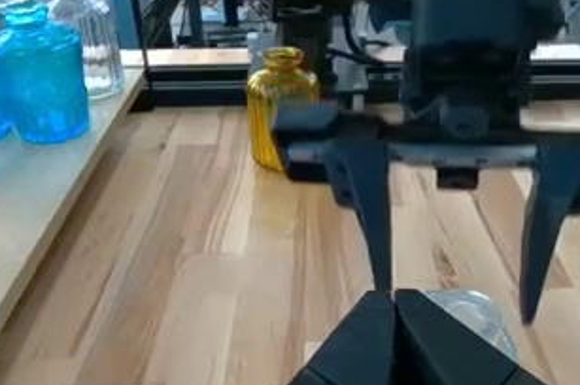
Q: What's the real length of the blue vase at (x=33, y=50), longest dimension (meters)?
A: Roughly 0.104 metres.
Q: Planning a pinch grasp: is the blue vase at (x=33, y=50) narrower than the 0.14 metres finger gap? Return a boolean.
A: True
